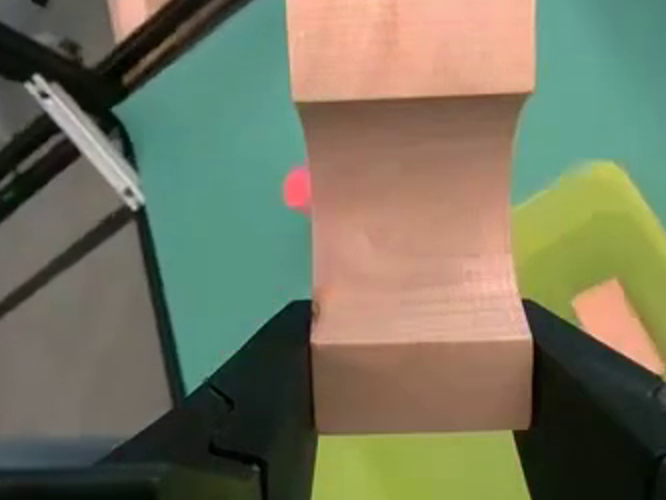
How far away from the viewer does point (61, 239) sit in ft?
7.77

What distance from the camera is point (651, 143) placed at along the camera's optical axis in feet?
1.29

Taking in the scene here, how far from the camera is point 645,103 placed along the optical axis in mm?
400

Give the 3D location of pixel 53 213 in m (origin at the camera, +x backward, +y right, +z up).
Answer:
(-2.441, -1.030, 0.138)

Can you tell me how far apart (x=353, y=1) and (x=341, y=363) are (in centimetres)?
4.9

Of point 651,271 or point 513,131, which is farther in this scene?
point 651,271

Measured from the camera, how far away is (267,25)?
1.989ft

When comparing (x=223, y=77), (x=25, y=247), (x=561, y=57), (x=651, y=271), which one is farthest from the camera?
(x=25, y=247)

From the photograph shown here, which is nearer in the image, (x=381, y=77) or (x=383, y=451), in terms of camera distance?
(x=381, y=77)

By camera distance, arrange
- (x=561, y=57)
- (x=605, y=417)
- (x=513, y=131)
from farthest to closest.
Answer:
(x=561, y=57) > (x=513, y=131) > (x=605, y=417)

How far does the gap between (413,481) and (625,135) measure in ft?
0.87

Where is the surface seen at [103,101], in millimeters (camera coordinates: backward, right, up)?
(-682, -239, 156)

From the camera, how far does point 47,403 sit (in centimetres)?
219.8

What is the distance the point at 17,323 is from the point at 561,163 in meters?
2.38

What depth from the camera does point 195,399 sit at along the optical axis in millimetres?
71

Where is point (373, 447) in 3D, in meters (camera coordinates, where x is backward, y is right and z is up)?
(-0.459, 0.029, -0.138)

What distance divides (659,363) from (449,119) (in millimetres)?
324

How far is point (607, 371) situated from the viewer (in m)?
0.08

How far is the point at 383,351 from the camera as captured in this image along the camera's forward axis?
9.2 cm

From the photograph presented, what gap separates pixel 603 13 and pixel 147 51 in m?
0.47

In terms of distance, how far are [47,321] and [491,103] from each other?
2.45 m

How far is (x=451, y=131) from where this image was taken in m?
0.09

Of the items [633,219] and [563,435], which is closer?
[563,435]
